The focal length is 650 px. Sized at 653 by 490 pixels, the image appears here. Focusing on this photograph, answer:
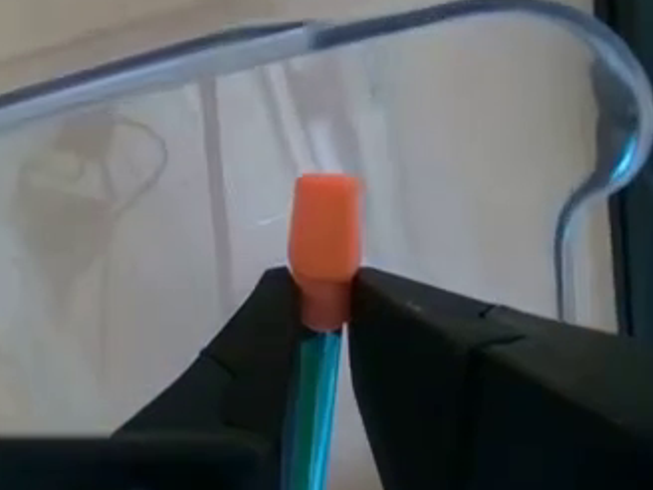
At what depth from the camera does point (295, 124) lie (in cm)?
20.8

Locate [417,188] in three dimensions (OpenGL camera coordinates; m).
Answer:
(0.031, 0.020, -0.232)

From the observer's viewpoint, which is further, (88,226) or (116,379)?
(116,379)

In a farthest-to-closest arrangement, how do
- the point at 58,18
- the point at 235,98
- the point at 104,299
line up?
the point at 104,299
the point at 235,98
the point at 58,18

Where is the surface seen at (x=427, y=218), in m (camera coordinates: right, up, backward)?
(0.036, 0.010, -0.240)

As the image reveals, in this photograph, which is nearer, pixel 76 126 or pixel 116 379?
pixel 76 126

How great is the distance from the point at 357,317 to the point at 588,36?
171mm

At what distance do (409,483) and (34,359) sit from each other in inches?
7.26

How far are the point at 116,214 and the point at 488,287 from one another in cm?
14.6

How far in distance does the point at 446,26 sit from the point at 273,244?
0.092 m

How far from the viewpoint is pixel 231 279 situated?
0.230 m

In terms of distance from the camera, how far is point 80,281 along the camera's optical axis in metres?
0.214

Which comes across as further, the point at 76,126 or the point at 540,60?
the point at 540,60

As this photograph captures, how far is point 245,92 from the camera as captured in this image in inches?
7.80

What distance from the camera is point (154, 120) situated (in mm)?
194

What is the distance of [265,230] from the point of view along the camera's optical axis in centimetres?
22.4

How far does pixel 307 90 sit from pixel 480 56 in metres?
0.059

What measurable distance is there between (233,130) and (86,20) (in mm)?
56

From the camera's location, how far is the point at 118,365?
234 millimetres

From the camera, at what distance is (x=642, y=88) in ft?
0.737

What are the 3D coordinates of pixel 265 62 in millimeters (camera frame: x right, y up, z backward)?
(-19, 56, -195)

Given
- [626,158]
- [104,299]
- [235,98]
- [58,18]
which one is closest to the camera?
[58,18]

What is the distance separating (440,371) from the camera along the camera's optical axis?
72mm
